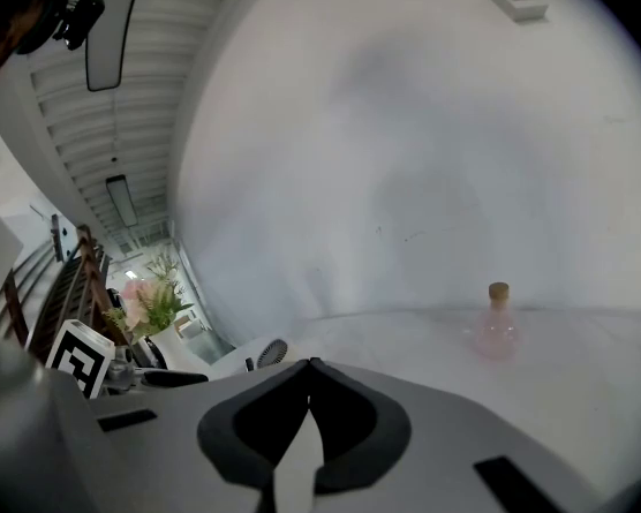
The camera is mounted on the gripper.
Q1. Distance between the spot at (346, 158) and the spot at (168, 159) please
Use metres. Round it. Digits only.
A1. 2.25

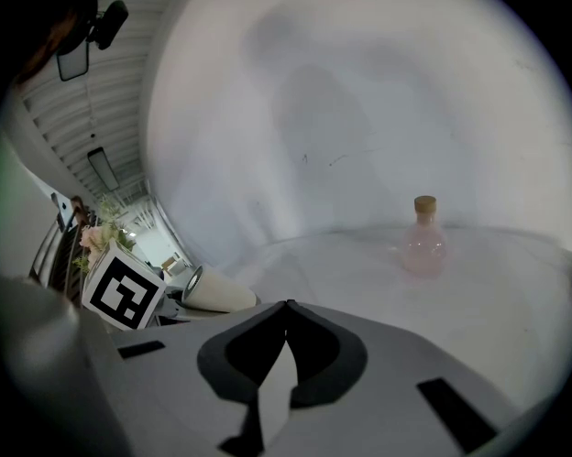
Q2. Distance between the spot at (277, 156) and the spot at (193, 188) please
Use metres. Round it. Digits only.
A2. 0.68

